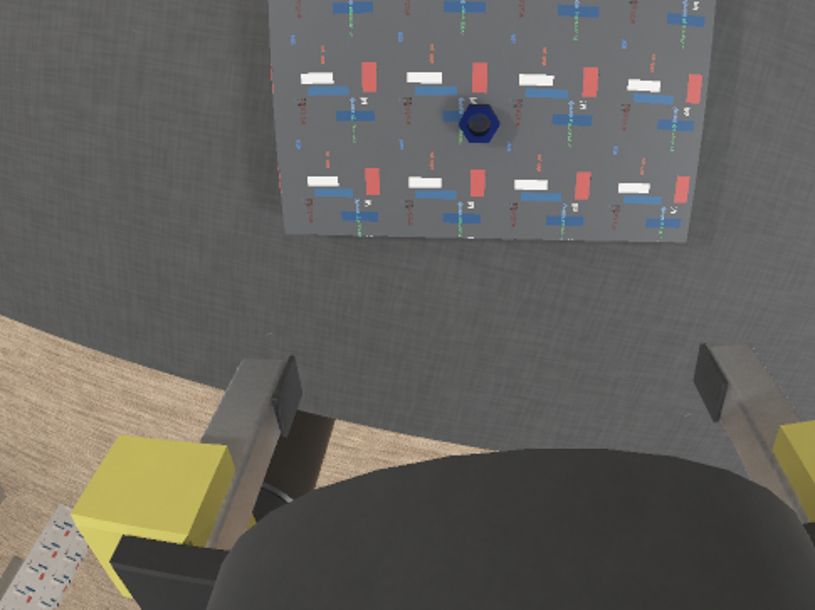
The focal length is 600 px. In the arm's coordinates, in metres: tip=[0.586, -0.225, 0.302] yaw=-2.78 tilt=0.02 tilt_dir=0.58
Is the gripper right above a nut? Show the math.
Nut: pixel (476, 135)
Spot straight below the gripper: (491, 121)
Offset right in the picture ≈ -0.008 m
Offset up in the picture ≈ -0.008 m
Picture right, in the arm's axes = (cos(yaw), sin(yaw)) = (cos(-2.78), sin(-2.78)) = (-0.935, -0.354)
Picture up, in the arm's axes = (-sin(yaw), cos(yaw)) = (0.354, -0.935)
Move = offset right · picture right + offset up · picture up = -0.008 · (-0.935, -0.354) + (-0.008) · (0.354, -0.935) = (0.005, 0.010) m
Target = tip + move = (0.586, -0.225) + (0.005, 0.010) = (0.591, -0.215) m
Length of the move = √(0.005² + 0.010²) = 0.011 m
Lined up (within 0.02 m)? 0.011 < 0.02, so yes
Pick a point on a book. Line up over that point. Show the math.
Book: pixel (511, 44)
Spot straight below the gripper: (491, 121)
Offset right in the picture ≈ 0.012 m
Offset up in the picture ≈ 0.040 m
Picture right, in the arm's axes = (cos(yaw), sin(yaw)) = (cos(-2.78), sin(-2.78)) = (-0.935, -0.354)
Picture up, in the arm's axes = (-sin(yaw), cos(yaw)) = (0.354, -0.935)
Move = offset right · picture right + offset up · picture up = 0.012 · (-0.935, -0.354) + 0.040 · (0.354, -0.935) = (0.003, -0.042) m
Target = tip + move = (0.586, -0.225) + (0.003, -0.042) = (0.589, -0.267) m
Length of the move = √(0.003² + (-0.042)²) = 0.042 m
Lined up before moving (within 0.02 m)? 0.042 ≥ 0.02, so no
